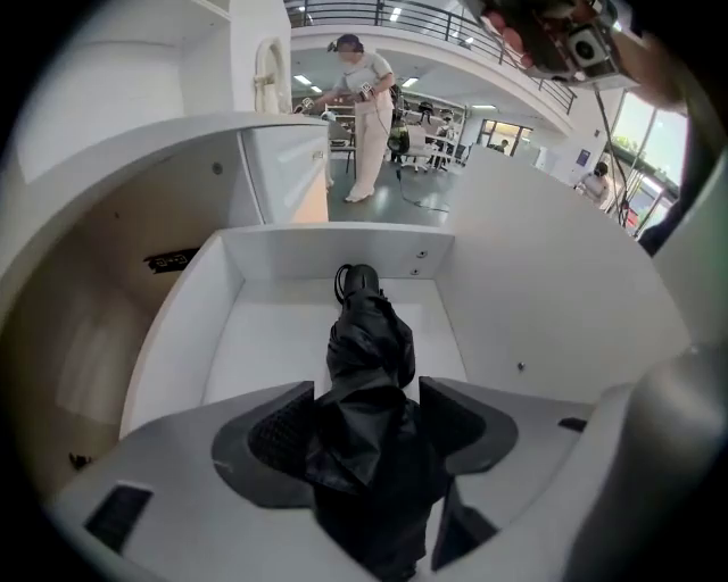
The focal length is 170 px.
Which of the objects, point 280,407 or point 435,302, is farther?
point 435,302

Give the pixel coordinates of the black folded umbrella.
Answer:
[369,342]

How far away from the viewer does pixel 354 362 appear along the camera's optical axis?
0.116 meters

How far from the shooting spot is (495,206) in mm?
129

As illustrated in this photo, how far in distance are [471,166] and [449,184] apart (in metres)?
3.359

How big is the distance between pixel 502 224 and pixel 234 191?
27.8 centimetres

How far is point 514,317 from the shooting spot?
0.115 meters

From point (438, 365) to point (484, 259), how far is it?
122mm

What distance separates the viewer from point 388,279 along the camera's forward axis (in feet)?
0.791

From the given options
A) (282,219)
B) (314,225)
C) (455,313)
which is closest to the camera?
(314,225)

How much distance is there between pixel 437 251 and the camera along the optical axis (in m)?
0.210

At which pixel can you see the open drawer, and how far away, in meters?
[267, 329], 0.181 meters

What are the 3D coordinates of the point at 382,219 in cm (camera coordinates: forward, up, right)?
(160.4, 72.1, 15.3)

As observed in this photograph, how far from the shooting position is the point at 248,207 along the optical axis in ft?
0.548

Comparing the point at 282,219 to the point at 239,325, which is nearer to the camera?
the point at 239,325

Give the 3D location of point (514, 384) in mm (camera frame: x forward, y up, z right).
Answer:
(105, -76, 122)

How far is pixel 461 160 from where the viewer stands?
340.7 centimetres

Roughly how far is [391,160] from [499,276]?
404.4cm

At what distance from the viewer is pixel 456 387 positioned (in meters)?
0.072
